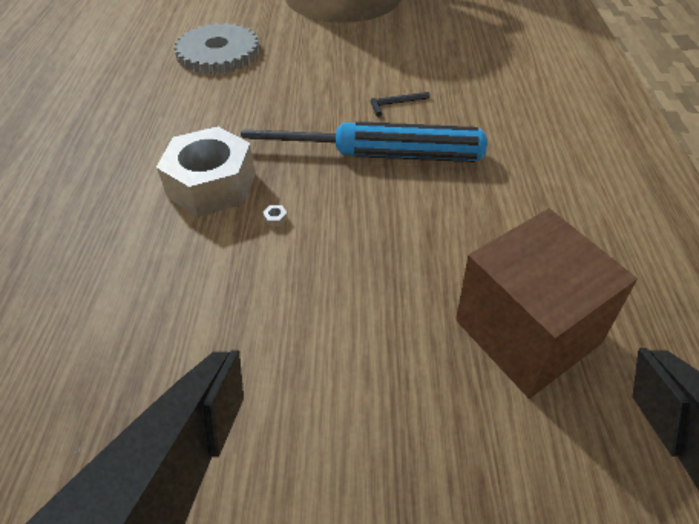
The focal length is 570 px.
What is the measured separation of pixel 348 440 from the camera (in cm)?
20.7

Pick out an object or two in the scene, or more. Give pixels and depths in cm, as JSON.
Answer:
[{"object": "gear", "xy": [221, 58], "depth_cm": 35.5}, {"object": "hex key", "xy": [396, 100], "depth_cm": 33.1}, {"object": "nut", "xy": [275, 212], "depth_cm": 27.5}, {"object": "screwdriver", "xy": [393, 140], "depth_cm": 28.8}, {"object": "cube", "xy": [541, 299], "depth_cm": 19.0}]

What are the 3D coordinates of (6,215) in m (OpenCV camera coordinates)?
(-0.161, -0.023, 0.282)

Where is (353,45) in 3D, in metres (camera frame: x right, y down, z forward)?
(0.003, -0.148, 0.377)

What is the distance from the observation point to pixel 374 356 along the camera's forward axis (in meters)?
0.23

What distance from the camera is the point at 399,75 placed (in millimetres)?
353

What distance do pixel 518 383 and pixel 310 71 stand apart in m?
0.24

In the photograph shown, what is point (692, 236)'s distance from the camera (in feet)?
0.86

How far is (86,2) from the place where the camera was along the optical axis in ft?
1.38

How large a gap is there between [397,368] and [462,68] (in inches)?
8.68

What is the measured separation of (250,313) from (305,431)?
56 millimetres

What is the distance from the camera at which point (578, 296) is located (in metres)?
0.19

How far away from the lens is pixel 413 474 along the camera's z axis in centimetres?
19.9

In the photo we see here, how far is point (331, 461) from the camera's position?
202mm
